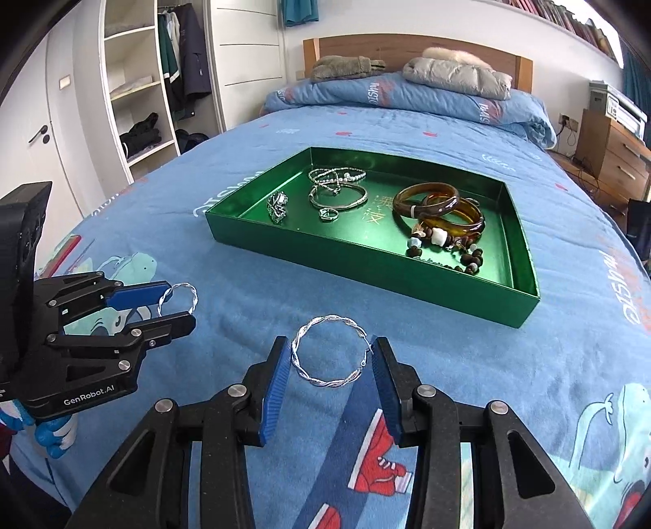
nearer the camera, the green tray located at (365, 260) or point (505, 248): The green tray located at (365, 260).
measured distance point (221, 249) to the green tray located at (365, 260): 150 mm.
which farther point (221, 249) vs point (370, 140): Point (370, 140).
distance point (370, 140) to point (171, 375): 560 mm.
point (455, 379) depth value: 131 mm.
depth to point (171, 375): 148 mm.
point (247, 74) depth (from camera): 1182 mm.
